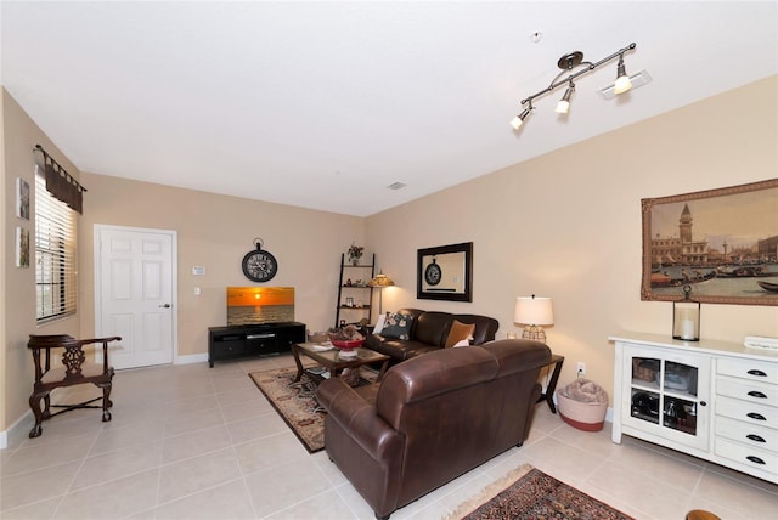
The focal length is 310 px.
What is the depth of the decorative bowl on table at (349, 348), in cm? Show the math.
Endpoints: (330, 342), (363, 342)
Actual size ≈ 36.8 cm
Apparent size = 363 - 330 = 33 px
Distance from the camera = focal length · actual size / apparent size = 310 · 36.8 / 33 = 345.7 cm
